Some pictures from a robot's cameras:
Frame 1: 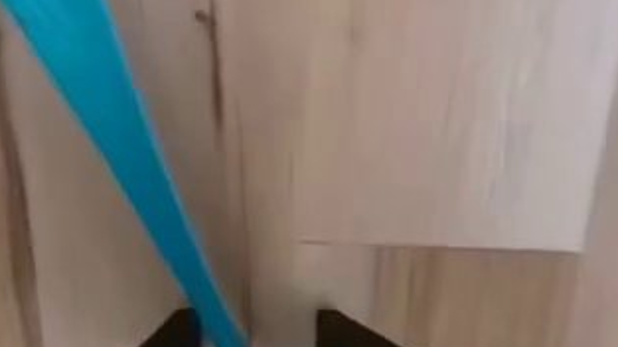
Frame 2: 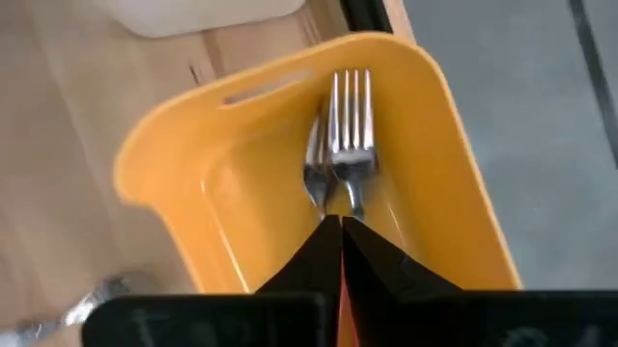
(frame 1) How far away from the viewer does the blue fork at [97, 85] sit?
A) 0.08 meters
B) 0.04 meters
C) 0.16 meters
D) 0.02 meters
A)
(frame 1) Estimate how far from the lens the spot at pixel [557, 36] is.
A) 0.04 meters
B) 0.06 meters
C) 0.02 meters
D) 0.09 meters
D)
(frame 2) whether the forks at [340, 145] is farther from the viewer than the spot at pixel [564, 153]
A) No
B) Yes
A)
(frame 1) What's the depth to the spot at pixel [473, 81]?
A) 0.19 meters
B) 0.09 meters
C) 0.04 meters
B)
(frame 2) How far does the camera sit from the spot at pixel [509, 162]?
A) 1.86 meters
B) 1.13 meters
B)
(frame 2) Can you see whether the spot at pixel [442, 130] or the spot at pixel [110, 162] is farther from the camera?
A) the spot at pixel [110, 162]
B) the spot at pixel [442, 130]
A)
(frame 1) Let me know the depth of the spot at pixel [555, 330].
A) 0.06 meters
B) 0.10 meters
B)
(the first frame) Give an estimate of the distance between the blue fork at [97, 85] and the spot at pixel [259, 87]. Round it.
0.02 meters
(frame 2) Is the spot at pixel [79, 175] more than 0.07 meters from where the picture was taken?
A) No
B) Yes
B)
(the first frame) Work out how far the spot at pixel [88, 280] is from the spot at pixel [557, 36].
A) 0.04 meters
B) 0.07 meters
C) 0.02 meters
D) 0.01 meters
B)
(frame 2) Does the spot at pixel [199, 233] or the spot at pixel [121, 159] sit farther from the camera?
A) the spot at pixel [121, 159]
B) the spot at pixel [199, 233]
B)
